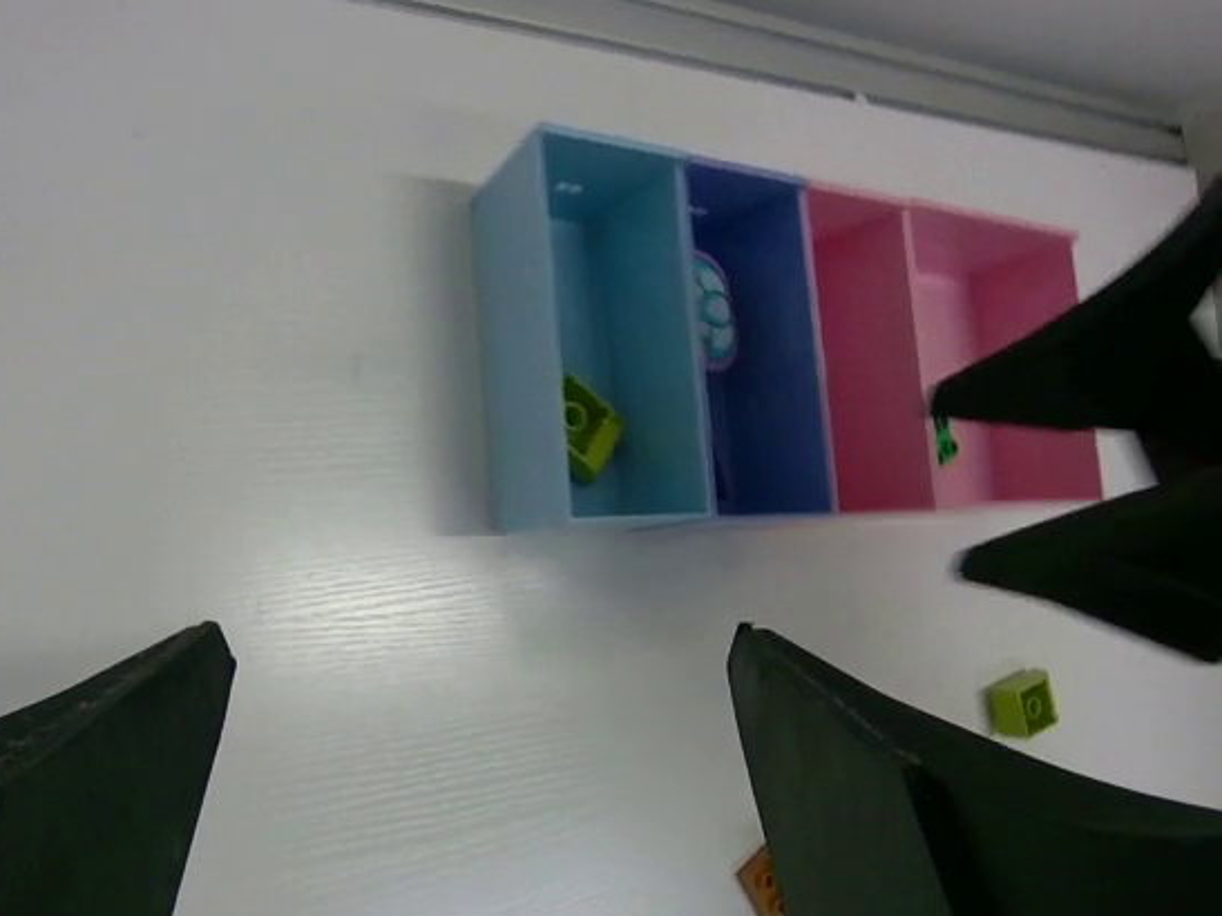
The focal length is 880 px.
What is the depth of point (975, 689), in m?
0.56
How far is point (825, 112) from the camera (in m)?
0.54
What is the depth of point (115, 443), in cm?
34.5
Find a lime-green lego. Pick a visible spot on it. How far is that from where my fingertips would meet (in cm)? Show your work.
Where the fingertips would meet: pixel (475, 646), depth: about 14.9 cm
Lime-green lego: pixel (1022, 702), depth: about 54.8 cm
Ahead = object depth - fingertip depth = 54.8 - 14.9 = 39.9 cm
Right of the fingertips: about 32.6 cm
Down from the fingertips: about 8.6 cm
Total distance = sqrt(ahead^2 + right^2 + down^2) = sqrt(39.9^2 + 32.6^2 + 8.6^2) = 52.2 cm
